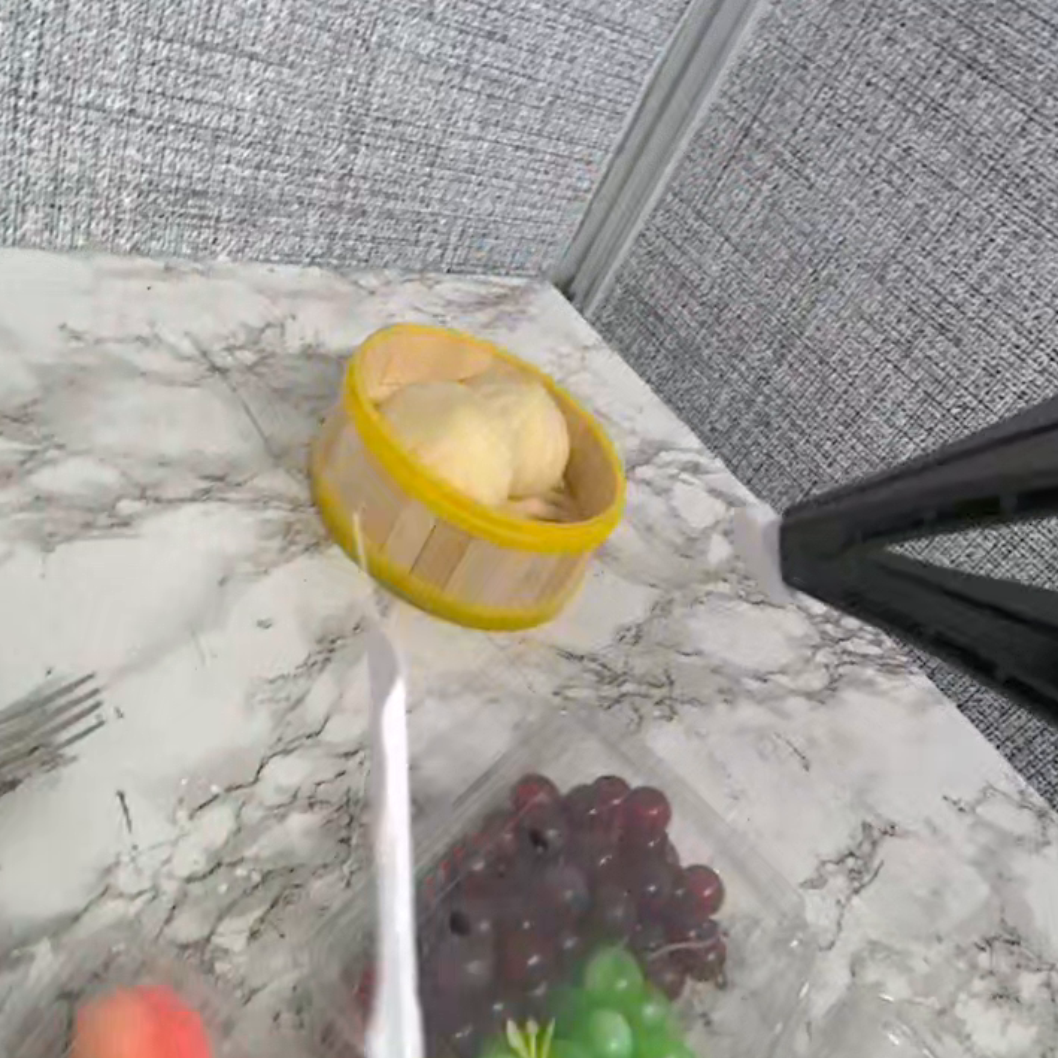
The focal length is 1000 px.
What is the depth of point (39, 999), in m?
0.29
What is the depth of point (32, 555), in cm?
41.1
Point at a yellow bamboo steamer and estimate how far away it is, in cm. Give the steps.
Position in the image: (478, 564)
Edges: (333, 410), (597, 550)
Apparent size = √((597 − 333)² + (550 − 410)²) = 299 px
Physical size ≈ 14.1 cm
Depth = focal length × physical size / apparent size = 1000 × 14.1 / 299 = 47.2 cm
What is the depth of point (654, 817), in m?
0.37
